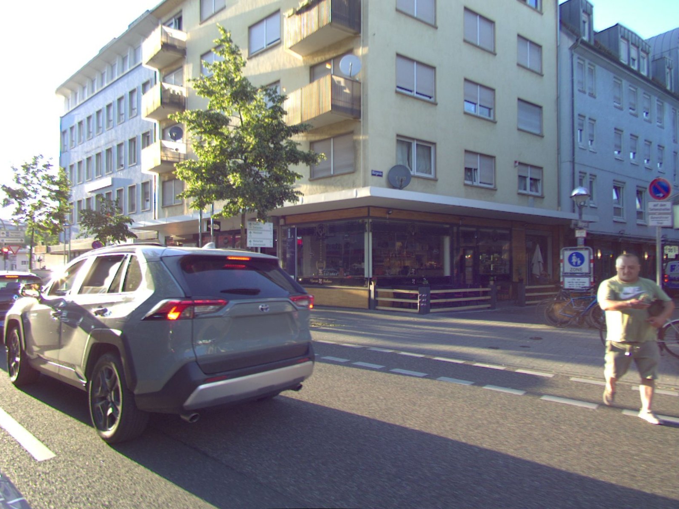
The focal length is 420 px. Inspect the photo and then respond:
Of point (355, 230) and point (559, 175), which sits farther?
point (559, 175)

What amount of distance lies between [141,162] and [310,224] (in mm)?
14944

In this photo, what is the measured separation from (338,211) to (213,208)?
4.94 metres

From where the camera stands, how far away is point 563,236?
22583 millimetres

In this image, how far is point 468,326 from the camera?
1155 cm

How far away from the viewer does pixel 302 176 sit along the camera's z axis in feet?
47.0

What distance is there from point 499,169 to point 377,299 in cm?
946

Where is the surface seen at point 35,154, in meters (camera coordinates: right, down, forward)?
(-19.69, -6.29, 26.40)

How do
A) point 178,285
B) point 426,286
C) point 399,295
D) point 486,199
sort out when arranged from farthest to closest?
1. point 486,199
2. point 399,295
3. point 426,286
4. point 178,285

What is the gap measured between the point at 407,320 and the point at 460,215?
7.02 meters

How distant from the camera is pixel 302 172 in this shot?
17261 mm

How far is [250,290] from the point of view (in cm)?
349

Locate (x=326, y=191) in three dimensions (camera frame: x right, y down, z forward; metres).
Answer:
(-0.53, -2.40, 16.45)

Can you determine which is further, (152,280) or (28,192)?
(28,192)

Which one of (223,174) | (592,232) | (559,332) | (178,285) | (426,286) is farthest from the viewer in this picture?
(592,232)

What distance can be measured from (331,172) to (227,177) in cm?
473

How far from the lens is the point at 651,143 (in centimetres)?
2886

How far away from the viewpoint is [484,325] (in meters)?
11.7

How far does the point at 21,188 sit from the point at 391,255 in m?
24.7

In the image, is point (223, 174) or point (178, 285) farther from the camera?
point (223, 174)

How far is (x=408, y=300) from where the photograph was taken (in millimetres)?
14138

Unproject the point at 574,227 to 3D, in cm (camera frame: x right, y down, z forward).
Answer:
(1214, -138, 2261)

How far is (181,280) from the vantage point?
3.24m
